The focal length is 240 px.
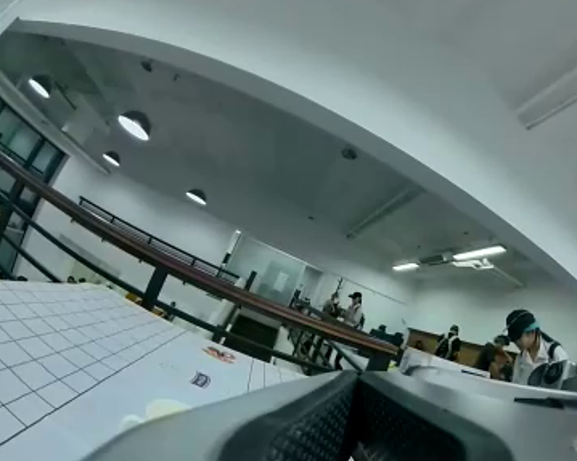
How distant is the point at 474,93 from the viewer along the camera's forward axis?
161.5cm

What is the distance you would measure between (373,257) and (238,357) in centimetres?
412.6

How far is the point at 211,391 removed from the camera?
1.809ft

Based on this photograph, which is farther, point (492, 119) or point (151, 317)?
point (492, 119)

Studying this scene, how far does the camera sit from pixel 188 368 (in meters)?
0.627

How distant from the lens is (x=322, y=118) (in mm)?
1453

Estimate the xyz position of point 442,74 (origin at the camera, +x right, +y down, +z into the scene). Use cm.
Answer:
(122.3, -139.4, 163.0)

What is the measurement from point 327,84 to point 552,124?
87.38 inches

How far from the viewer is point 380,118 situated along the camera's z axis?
56.17 inches

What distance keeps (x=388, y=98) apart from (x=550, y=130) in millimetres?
1803

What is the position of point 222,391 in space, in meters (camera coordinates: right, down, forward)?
(-0.193, 0.414, 0.573)

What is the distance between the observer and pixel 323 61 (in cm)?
151.1

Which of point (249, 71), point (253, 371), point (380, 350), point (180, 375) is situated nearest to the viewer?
point (180, 375)

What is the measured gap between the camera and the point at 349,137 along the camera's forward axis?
147.7cm

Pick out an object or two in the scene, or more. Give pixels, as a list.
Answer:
- cup [156,408]

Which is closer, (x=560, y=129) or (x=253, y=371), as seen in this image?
(x=253, y=371)

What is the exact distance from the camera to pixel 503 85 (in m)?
1.484

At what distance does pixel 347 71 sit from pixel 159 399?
6.310 ft
